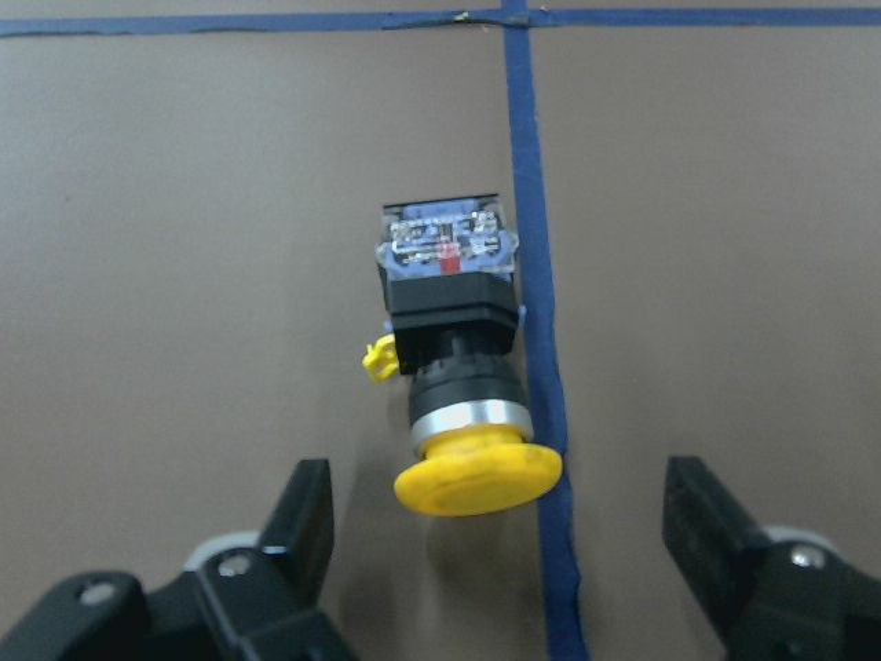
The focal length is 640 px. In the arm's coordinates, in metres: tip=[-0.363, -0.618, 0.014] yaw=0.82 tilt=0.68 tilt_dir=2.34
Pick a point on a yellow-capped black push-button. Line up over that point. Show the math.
Yellow-capped black push-button: pixel (463, 373)
Spot straight below the gripper: (498, 484)
Gap right in the image ≈ -0.009 m
Gap up in the image ≈ 0.022 m
Image right, in the arm's axes = (cos(yaw), sin(yaw)) = (cos(0.82), sin(0.82)) = (0.682, 0.731)
Image up, in the arm's axes = (-sin(yaw), cos(yaw)) = (-0.731, 0.682)
Move = gap right × image right + gap up × image up = -0.009 × (0.682, 0.731) + 0.022 × (-0.731, 0.682) = (-0.022, 0.008) m
Goal = tip + move = (-0.363, -0.618) + (-0.022, 0.008) = (-0.385, -0.610) m
Length of the move = √((-0.022)² + 0.008²) = 0.023 m
Lined up to begin with (within 0.02 m)? 0.023 ≥ 0.02, so no
